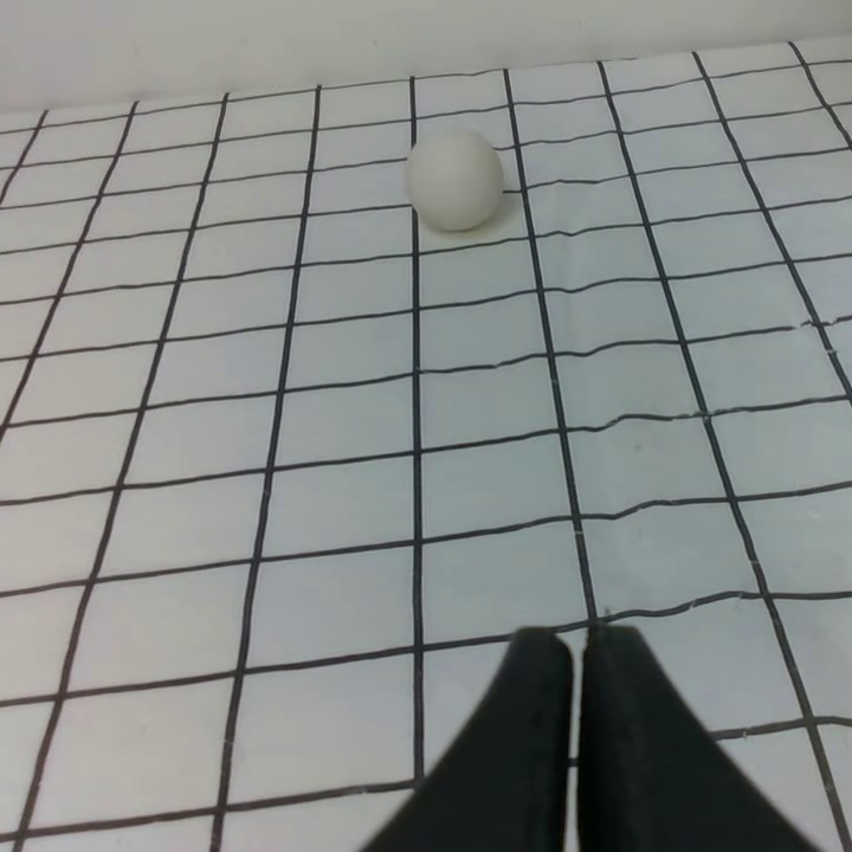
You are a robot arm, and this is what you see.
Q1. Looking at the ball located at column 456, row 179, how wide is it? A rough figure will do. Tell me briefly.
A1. The physical width of the ball located at column 456, row 179 comes out to 4 centimetres.

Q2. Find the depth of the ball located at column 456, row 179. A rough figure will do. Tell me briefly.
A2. The depth of the ball located at column 456, row 179 is 42 centimetres.

